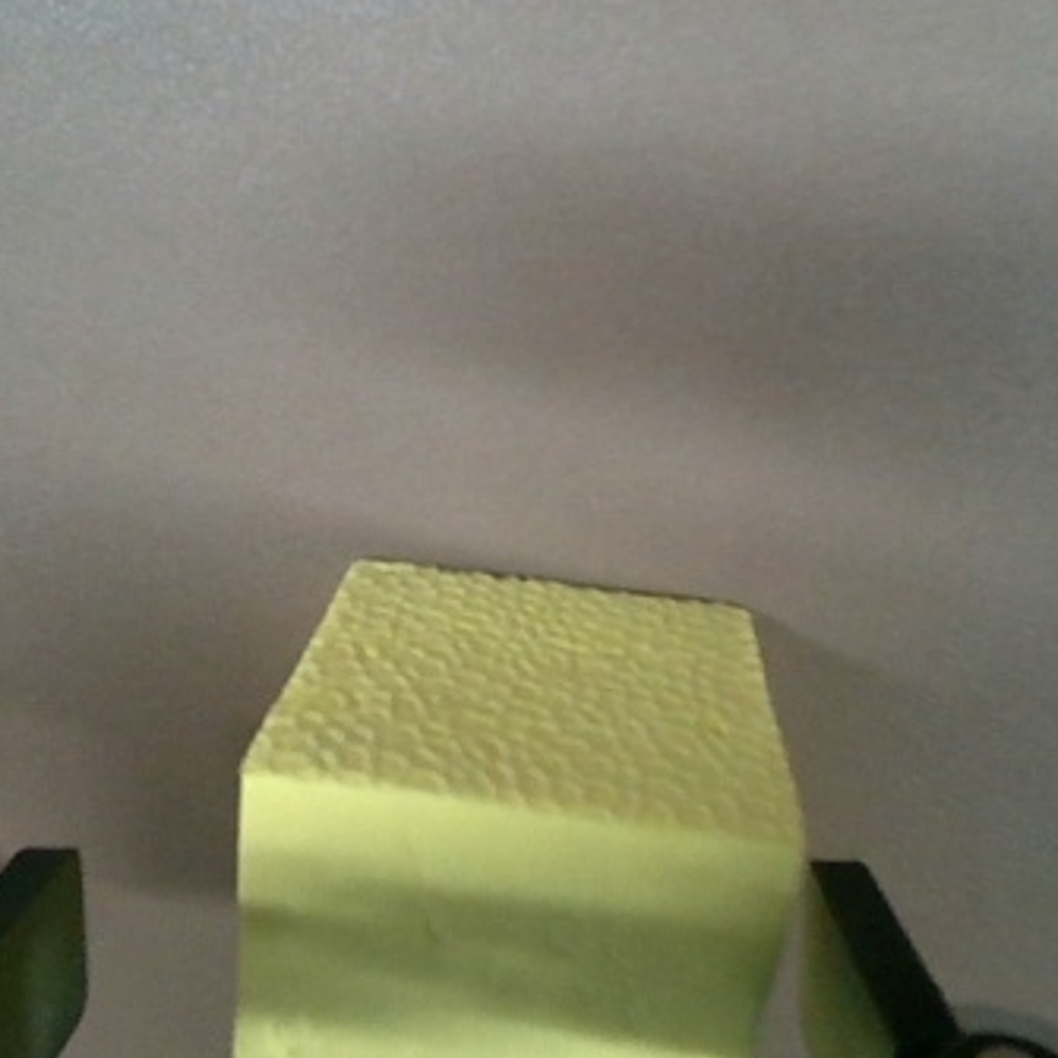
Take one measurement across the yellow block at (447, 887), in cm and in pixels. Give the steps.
Actual span ≈ 5.8 cm
Endpoints: (242, 882), (791, 898)
Span in the image = sqrt((791 - 242)^2 + (898 - 882)^2) = 549 px
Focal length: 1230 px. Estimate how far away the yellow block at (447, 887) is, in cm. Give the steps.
Distance from the camera = focal length * actual span / span in the image = 1230 * 5.8 / 549 = 13.0 cm
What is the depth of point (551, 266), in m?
0.169
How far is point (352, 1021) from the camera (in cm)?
13.6
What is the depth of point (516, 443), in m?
0.177
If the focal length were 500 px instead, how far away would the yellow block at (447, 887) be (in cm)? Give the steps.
Distance from the camera = focal length * actual span / span in the image = 500 * 5.8 / 549 = 5.3 cm
